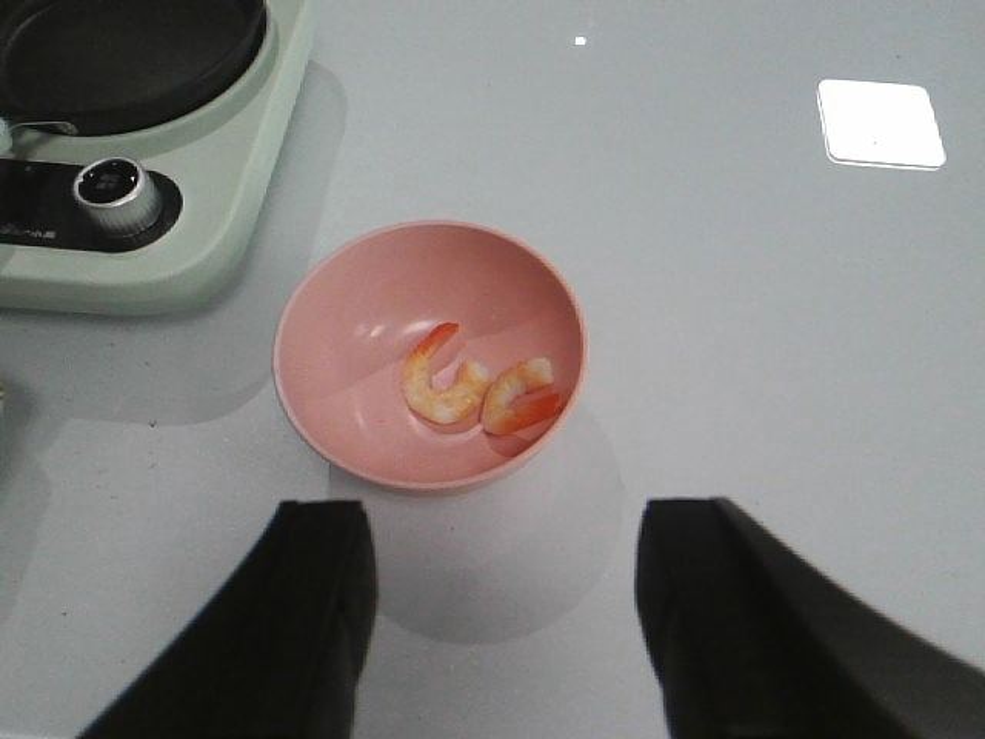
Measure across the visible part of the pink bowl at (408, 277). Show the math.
Real size: about 13.3 cm
Opposite edges: (274, 357), (585, 357)
Size in the image = 585 - 274 = 311 px
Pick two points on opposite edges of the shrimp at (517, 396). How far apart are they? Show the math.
Real size: about 3.7 cm
Opposite edges: (482, 411), (551, 383)
Size in the image = sqrt((551 - 482)^2 + (411 - 383)^2) = 74 px
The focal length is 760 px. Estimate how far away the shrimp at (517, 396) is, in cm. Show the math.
Distance = focal length * real size / size in the image = 760 * 3.7 / 74 = 38.0 cm
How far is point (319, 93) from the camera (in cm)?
49.5
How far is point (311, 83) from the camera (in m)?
0.500
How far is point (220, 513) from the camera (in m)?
0.351
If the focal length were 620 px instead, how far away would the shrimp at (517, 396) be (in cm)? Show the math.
Distance = focal length * real size / size in the image = 620 * 3.7 / 74 = 31.0 cm
